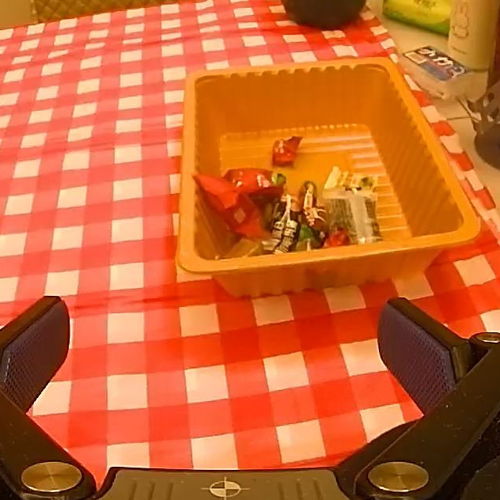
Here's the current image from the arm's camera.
Would a person facing the camera need to reach to their right to get the orange tray at <354, 111>?
Answer: no
If the orange tray at <354, 111> were slid straight up to the top edge of the photo, would it still be in the right half?
Answer: yes
